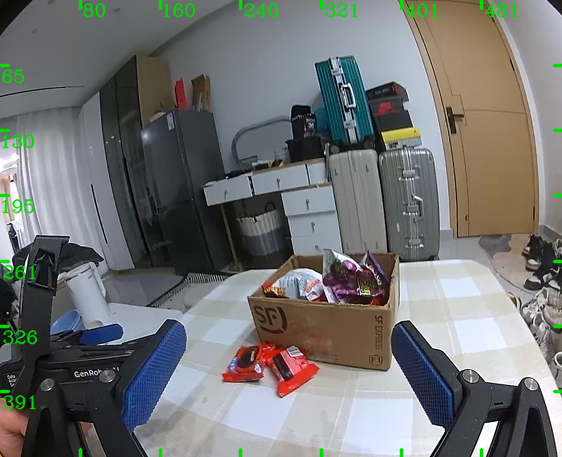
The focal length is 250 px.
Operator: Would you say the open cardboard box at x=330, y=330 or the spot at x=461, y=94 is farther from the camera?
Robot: spot at x=461, y=94
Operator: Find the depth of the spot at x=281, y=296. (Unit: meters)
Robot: 0.42
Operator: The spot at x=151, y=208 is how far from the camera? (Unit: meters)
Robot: 2.70
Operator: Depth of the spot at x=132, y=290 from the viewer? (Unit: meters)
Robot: 2.48
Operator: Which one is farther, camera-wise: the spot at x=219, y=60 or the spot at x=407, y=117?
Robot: spot at x=219, y=60
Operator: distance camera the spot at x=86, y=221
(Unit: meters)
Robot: 3.06
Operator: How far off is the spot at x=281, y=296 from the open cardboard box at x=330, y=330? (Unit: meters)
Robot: 0.12
